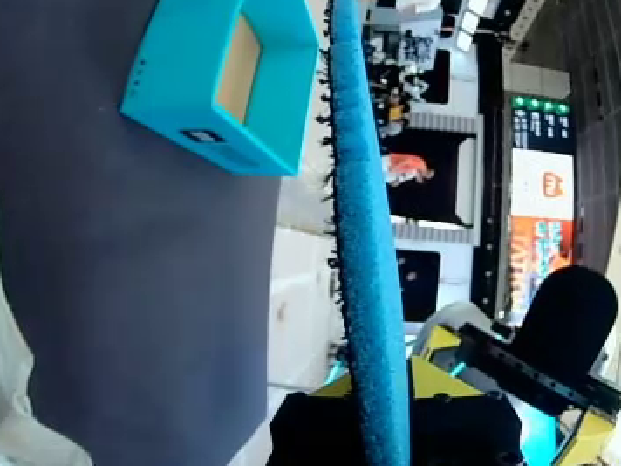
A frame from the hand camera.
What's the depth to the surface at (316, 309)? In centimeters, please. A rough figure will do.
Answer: Estimated at 504 centimeters.
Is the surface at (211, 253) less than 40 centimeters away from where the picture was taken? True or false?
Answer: false
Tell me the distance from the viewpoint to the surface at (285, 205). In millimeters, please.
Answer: I'd say 3803 millimeters.
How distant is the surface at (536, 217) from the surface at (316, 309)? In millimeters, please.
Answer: Somewhere around 4613 millimeters.
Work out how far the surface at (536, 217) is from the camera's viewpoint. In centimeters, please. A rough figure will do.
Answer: It's roughly 618 centimeters from the lens.
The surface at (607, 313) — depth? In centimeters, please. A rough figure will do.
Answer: It's 19 centimeters away.
